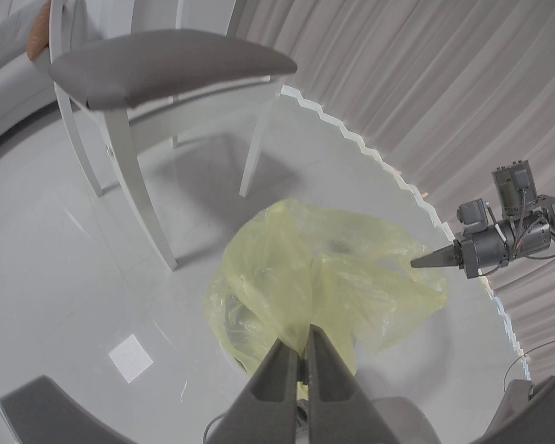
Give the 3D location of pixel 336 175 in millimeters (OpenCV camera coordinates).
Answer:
(298, -239, 914)

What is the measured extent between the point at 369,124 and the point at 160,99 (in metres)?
1.39

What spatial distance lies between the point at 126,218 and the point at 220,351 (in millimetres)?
455

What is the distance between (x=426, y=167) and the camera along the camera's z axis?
0.98m

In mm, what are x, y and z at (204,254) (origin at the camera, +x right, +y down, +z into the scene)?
(-203, 87, 507)

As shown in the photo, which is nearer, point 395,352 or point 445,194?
point 395,352

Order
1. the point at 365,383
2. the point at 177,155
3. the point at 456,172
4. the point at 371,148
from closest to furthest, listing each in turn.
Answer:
the point at 365,383 → the point at 177,155 → the point at 456,172 → the point at 371,148

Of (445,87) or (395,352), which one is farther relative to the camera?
(445,87)

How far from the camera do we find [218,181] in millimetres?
659

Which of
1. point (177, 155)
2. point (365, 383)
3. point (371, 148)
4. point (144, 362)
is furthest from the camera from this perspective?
point (371, 148)

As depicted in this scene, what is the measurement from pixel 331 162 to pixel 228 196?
61.5 centimetres

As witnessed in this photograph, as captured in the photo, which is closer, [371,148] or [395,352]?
[395,352]

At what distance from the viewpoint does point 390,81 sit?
35.47 inches

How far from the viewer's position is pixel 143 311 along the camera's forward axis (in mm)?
378

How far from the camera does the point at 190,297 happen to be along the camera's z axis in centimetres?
43.4

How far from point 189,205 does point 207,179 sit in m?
0.13

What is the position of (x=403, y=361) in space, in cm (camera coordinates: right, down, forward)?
(43.5, 49.7, 47.4)

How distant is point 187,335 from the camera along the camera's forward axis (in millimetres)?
383

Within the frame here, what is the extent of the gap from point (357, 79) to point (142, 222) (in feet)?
4.75

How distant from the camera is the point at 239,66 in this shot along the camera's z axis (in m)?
0.21

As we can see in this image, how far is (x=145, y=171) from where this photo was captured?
586 mm

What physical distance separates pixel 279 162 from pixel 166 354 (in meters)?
0.79

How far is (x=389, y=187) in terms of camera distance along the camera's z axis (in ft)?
3.46
